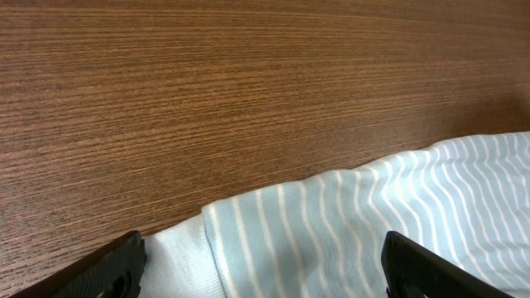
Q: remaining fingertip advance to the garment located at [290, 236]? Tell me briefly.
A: Roughly 2.1 cm ahead of the tips.
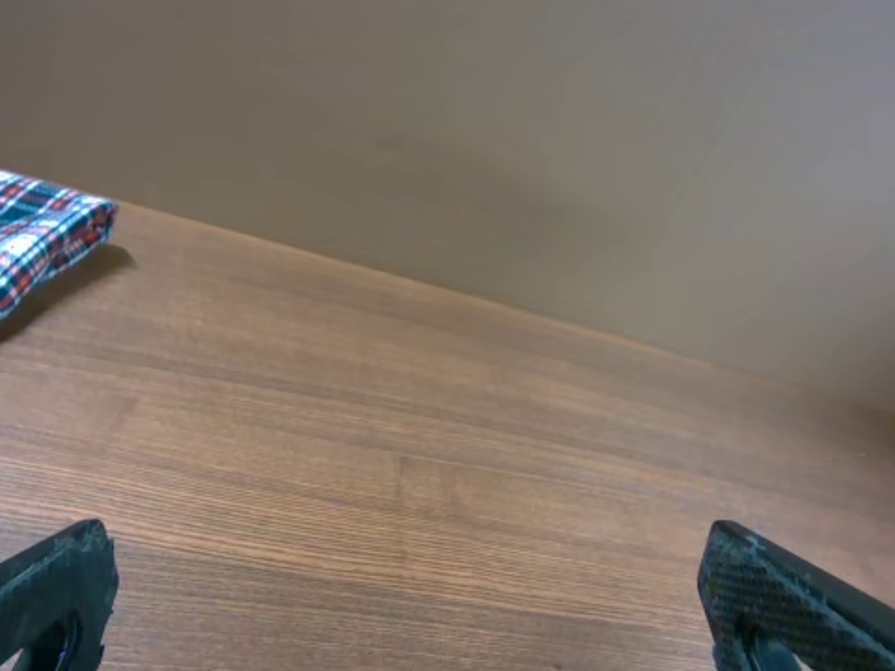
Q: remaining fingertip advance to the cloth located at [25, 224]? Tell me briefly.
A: Roughly 32.5 cm ahead of the tips.
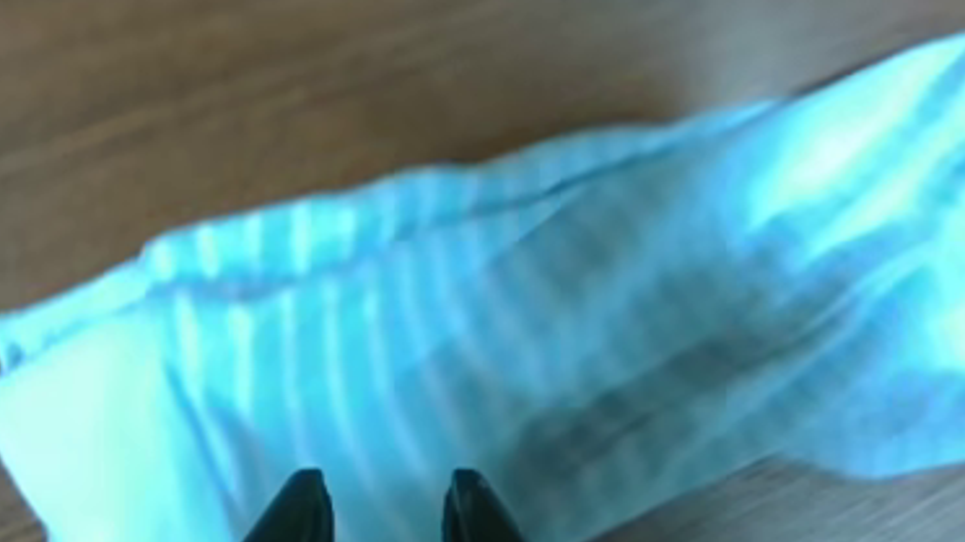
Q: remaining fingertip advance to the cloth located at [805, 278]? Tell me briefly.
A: Roughly 11.9 cm ahead of the tips.
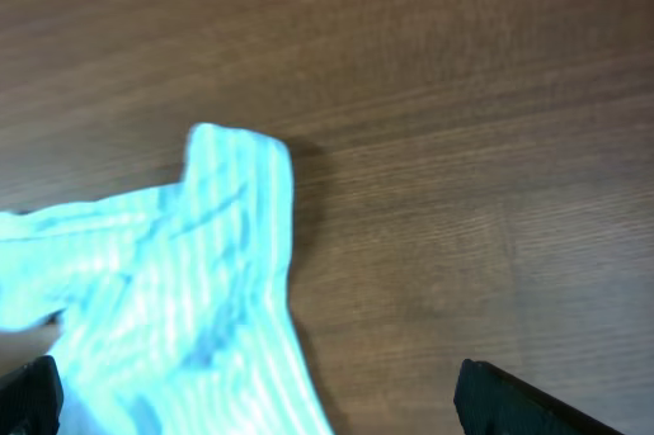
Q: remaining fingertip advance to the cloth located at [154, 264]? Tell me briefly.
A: Roughly 13.6 cm ahead of the tips.
